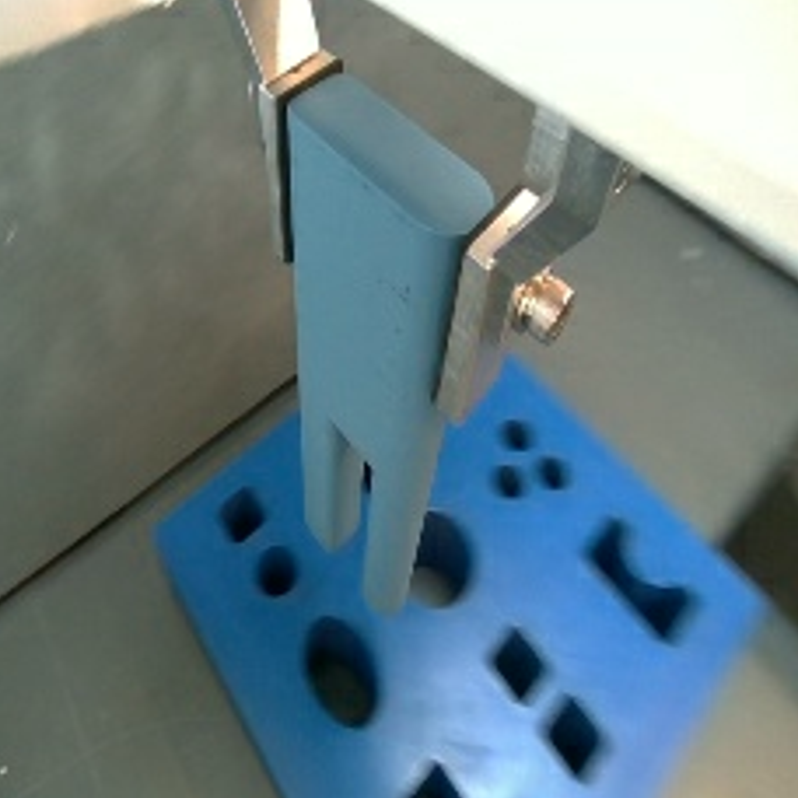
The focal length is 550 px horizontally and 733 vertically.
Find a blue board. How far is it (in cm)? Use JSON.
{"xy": [582, 635], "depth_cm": 27.4}
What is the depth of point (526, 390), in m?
0.349
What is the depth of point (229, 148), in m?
0.368
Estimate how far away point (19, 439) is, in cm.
32.3
